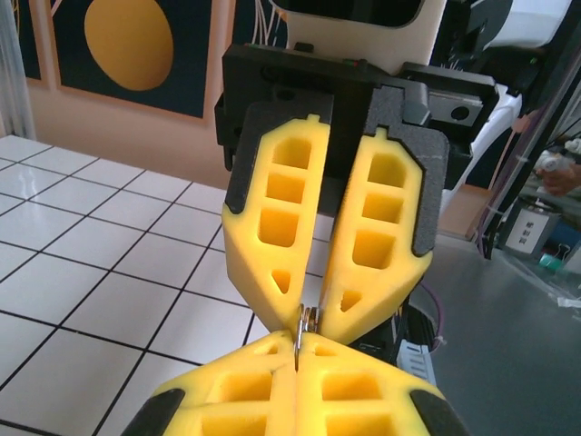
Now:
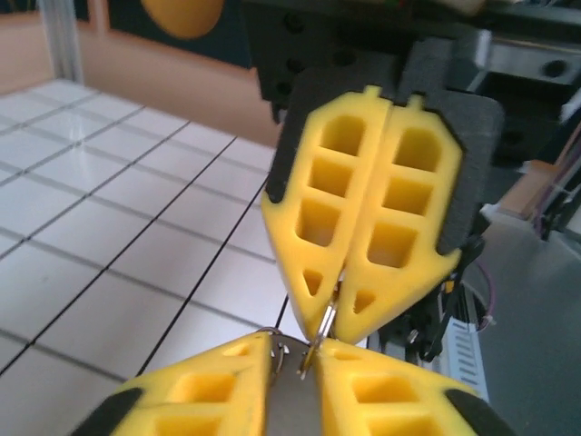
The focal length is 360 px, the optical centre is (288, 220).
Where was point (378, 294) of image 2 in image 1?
moved
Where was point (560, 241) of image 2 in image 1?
[502, 258]
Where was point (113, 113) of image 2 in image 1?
[66, 166]
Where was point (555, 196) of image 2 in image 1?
[491, 217]
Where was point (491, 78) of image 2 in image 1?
moved
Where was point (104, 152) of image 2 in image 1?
[58, 206]
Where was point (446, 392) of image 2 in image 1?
on the gripper
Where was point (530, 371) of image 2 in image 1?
[480, 385]
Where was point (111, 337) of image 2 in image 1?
[65, 396]
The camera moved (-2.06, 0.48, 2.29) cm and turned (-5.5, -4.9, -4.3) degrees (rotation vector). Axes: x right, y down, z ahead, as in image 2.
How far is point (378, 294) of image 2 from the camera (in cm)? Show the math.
In image 1: it moved, so can't triangulate
Depth by eye ≈ 8.6 cm
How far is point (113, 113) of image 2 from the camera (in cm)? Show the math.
In image 1: (66, 166)
Lens distortion: small
Corrected for the turn = (66, 166) rotated by (5.5, 4.9, 4.3) degrees = (108, 118)
Parallax in x = 108 − 113 = -5 px, too small to triangulate
Depth by eye ≈ 67.7 cm
